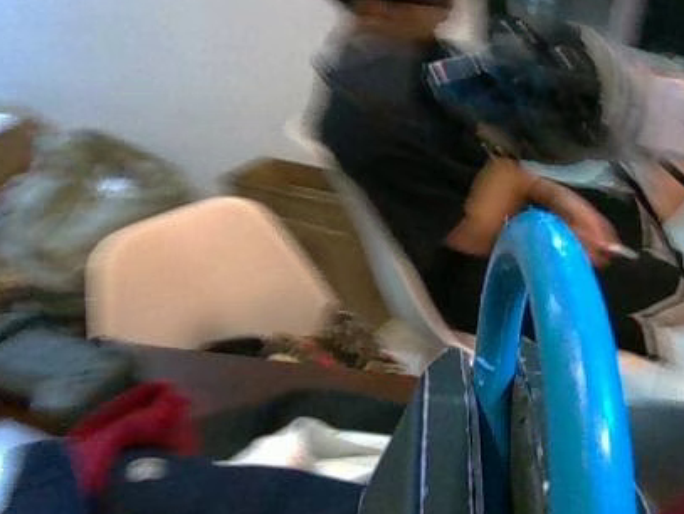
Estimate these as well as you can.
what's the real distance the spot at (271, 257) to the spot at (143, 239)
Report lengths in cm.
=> They're about 16 centimeters apart.
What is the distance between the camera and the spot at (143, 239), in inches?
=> I'd say 35 inches.
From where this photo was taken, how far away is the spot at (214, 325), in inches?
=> 36 inches from the camera.
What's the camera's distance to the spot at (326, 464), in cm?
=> Around 42 centimeters.
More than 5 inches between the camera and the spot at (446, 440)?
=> Nope.
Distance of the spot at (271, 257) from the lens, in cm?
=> It's about 92 centimeters away.
